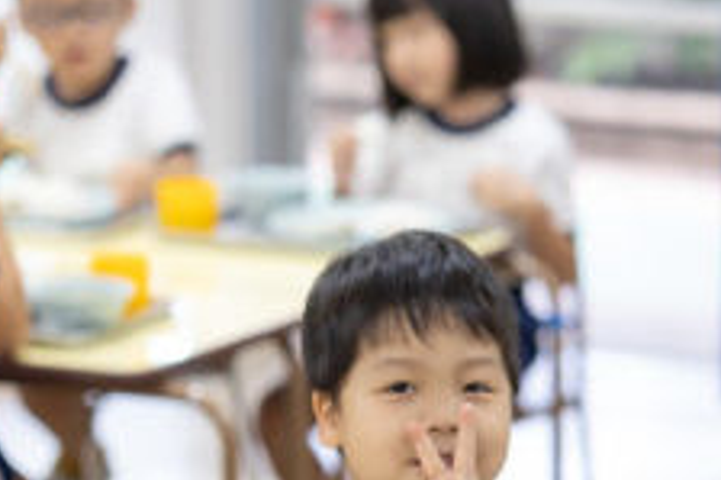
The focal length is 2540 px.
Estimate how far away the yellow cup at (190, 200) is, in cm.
427.0
